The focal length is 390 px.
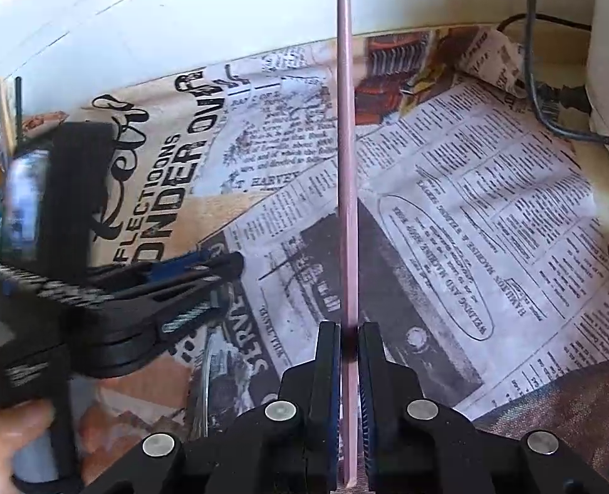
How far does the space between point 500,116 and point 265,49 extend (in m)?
0.261

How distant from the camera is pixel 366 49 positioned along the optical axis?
336mm

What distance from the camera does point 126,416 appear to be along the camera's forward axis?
10.69 inches

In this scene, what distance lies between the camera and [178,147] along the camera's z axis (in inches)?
16.77

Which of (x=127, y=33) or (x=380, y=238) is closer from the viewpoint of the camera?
(x=380, y=238)

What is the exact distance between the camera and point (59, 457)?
13.4 cm

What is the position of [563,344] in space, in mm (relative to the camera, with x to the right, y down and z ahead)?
(158, 62, 195)

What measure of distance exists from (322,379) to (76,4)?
50.6cm

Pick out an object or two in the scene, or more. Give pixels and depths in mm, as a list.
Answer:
- thin pink chopstick (345,152): 144 mm

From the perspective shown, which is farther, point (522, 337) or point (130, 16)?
point (130, 16)

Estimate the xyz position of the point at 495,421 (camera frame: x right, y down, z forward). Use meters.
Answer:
(0.109, 0.103, 0.190)

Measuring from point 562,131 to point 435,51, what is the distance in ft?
0.605

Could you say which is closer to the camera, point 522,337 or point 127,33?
point 522,337

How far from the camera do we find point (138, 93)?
0.428 m

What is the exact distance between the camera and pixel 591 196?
230 millimetres

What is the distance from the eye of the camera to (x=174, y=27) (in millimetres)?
378

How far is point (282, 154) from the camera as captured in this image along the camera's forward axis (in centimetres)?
35.5

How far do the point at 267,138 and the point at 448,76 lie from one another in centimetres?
19.6
